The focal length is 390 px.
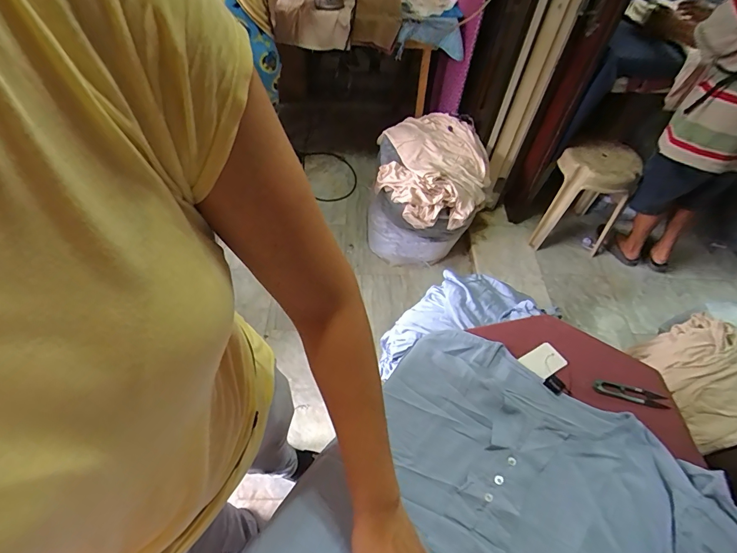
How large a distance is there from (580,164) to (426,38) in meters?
0.823

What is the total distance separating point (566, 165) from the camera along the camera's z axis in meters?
1.551

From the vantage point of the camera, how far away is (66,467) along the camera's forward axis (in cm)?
20.8

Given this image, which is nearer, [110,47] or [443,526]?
[110,47]

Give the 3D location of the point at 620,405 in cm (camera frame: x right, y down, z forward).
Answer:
(37.2, 19.0, 57.1)

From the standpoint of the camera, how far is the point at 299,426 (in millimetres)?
1336

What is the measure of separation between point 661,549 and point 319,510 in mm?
405

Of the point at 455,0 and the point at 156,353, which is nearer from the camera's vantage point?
the point at 156,353

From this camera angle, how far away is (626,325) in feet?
5.295

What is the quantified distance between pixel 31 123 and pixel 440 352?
0.559 metres

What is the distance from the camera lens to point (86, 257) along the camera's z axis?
0.642 ft

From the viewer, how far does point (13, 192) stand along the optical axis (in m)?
0.167

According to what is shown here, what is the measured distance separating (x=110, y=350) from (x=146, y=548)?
0.744 ft

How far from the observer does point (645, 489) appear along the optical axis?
19.45 inches

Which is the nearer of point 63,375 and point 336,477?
point 63,375

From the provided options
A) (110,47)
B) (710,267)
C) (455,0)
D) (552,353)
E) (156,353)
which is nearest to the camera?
(110,47)

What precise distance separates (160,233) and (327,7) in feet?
5.361

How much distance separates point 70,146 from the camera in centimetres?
18.1

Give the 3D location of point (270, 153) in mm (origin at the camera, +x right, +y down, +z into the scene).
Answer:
(-66, -84, 265)

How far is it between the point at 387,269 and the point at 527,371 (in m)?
1.193

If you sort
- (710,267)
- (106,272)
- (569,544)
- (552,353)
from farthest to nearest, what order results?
(710,267), (552,353), (569,544), (106,272)

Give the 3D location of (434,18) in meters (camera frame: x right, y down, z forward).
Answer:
(0.261, -1.008, 1.516)

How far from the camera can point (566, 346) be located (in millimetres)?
627
